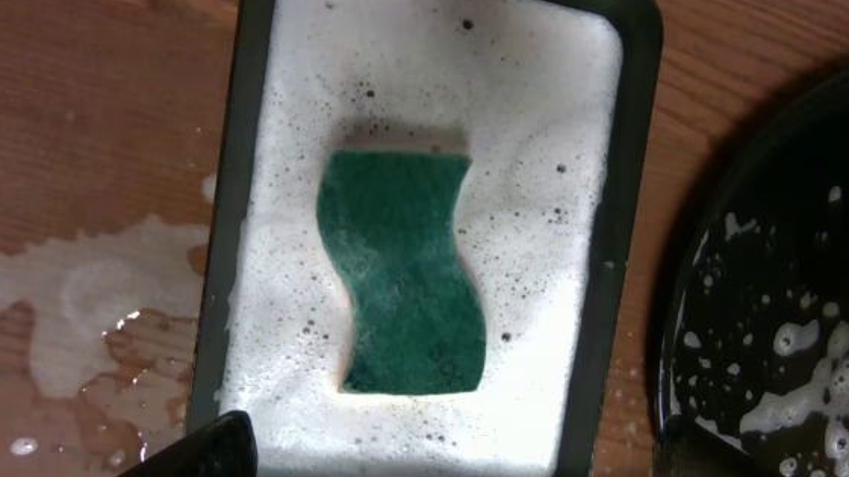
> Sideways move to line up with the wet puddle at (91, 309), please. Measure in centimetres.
17.4cm left
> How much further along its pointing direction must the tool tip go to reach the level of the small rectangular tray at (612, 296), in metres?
0.155m
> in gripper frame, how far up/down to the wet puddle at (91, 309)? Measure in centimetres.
5.0cm down
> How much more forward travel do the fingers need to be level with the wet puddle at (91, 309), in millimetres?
129mm
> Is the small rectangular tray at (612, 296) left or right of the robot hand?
right
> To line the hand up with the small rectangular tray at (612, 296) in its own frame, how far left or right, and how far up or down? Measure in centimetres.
8.3cm right, then 5.6cm down
